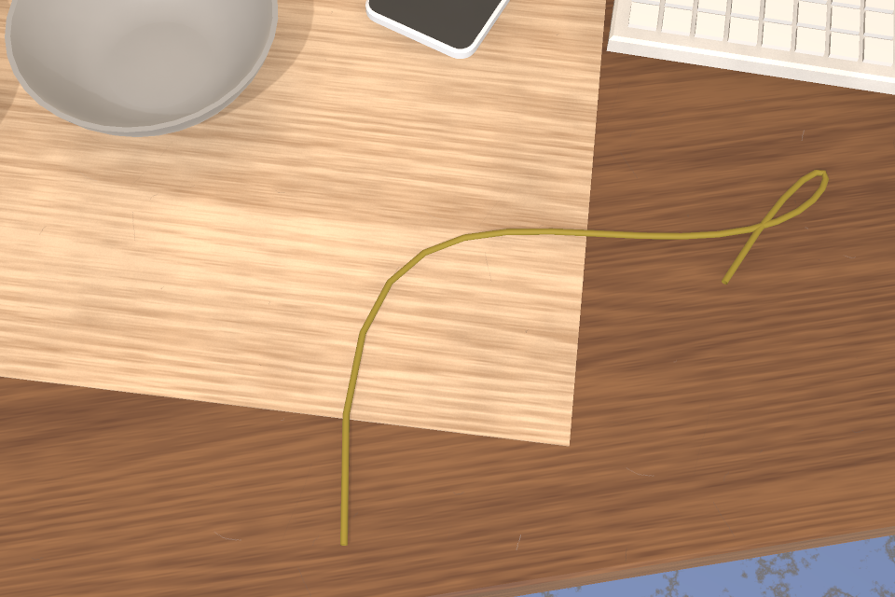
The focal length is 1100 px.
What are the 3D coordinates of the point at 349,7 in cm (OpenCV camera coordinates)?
(-5.8, -17.2, 65.3)

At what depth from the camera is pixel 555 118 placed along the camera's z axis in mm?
621

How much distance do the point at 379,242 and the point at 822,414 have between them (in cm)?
24.2

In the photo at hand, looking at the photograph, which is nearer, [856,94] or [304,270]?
[304,270]

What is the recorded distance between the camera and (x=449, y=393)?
0.551 metres

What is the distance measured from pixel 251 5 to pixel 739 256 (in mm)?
304

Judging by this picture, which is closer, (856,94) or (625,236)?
(625,236)

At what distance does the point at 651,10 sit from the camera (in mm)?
634

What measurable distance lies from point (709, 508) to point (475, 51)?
0.289 metres

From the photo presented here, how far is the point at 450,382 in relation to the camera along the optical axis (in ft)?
1.815

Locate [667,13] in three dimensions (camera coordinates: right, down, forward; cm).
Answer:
(12.6, -16.3, 63.3)

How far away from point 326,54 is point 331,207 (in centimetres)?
10.2

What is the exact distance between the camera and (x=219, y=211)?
594mm

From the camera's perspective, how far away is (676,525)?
20.64 inches

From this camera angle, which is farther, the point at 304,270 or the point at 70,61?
the point at 70,61

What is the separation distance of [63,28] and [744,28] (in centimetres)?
38.6

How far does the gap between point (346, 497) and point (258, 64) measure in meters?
0.231

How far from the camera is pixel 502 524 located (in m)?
0.524

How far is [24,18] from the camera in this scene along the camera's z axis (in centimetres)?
60.2

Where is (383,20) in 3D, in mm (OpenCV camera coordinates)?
(-37, -162, 641)

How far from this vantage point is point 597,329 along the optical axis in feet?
1.861
